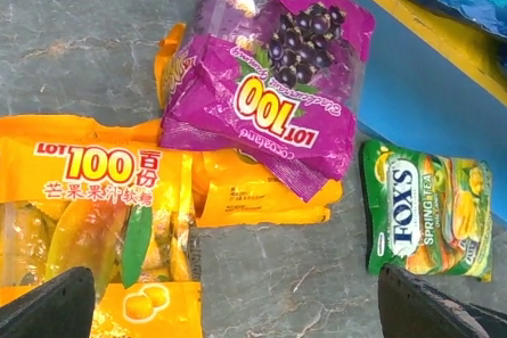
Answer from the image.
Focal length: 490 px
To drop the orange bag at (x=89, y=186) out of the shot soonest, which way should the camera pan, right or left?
right
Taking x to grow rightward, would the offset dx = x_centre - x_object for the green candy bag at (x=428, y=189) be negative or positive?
negative
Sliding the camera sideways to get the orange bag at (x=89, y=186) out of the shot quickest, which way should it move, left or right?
right
